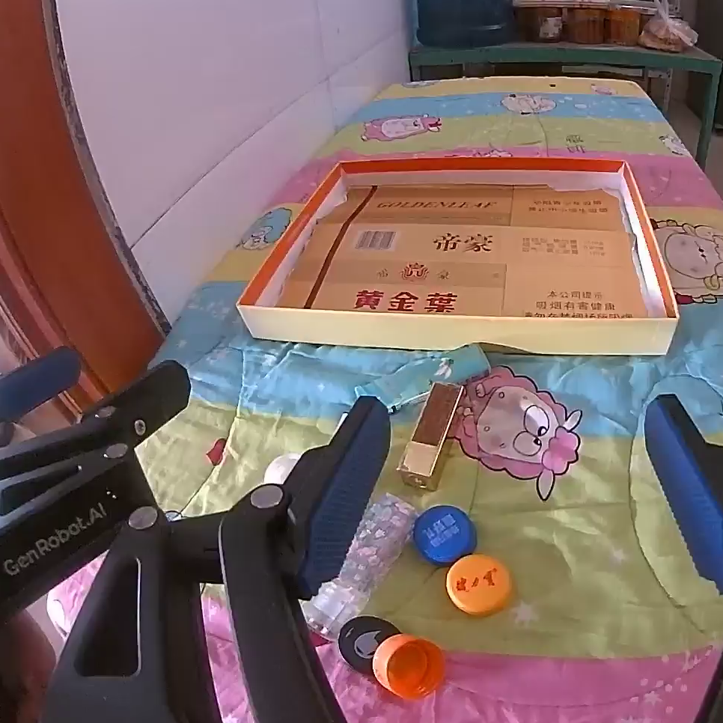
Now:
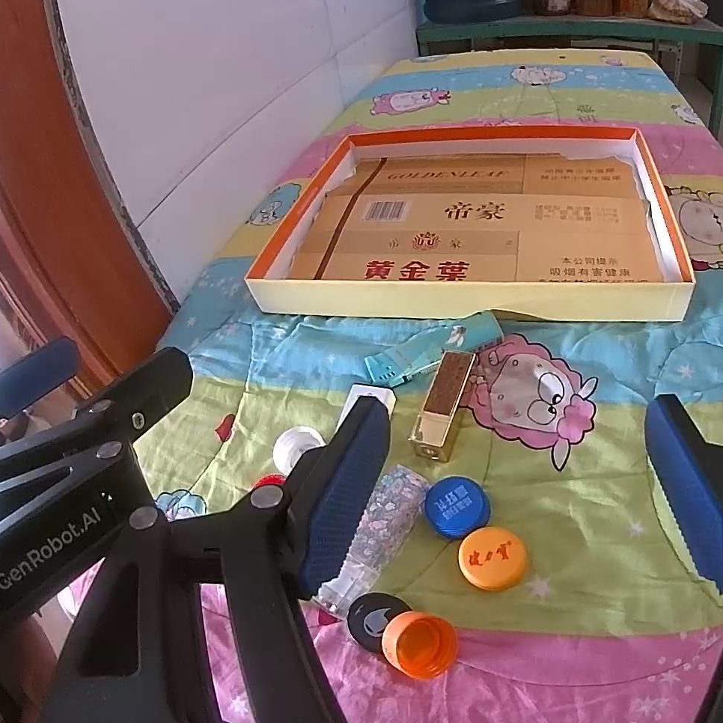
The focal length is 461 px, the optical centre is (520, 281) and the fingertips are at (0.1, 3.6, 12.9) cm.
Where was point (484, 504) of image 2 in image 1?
[471, 532]
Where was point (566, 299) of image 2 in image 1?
[552, 333]
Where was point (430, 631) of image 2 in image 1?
[418, 653]
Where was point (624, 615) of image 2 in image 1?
[607, 639]
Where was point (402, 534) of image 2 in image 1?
[391, 560]
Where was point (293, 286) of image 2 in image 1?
[284, 313]
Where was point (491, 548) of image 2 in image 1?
[477, 575]
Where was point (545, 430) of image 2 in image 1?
[530, 461]
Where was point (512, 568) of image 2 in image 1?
[498, 594]
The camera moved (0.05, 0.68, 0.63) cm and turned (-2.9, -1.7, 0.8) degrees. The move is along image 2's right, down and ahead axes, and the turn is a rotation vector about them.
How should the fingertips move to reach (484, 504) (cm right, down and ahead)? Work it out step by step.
Same point in image 1: (471, 532)
Lens distortion: too large to triangulate
Depth ≈ 19.5 cm
Right of the camera ≈ -1.6 cm
Down from the camera ≈ 10.3 cm
Offset = (right, down, depth) − fingertips = (-1.6, 10.3, 19.5) − (0.1, 3.6, 12.9) = (-1.7, 6.7, 6.6) cm
Is that point where the fingertips would close? no
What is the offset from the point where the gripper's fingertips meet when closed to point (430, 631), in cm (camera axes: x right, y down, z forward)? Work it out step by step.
Same point in image 1: (418, 653)
Lens distortion: too large to triangulate
Depth ≈ 14.7 cm
Right of the camera ≈ -3.7 cm
Down from the camera ≈ 14.4 cm
Offset = (right, down, depth) − fingertips = (-3.7, 14.4, 14.7) − (0.1, 3.6, 12.9) = (-3.8, 10.8, 1.8) cm
Is that point where the fingertips would close? no
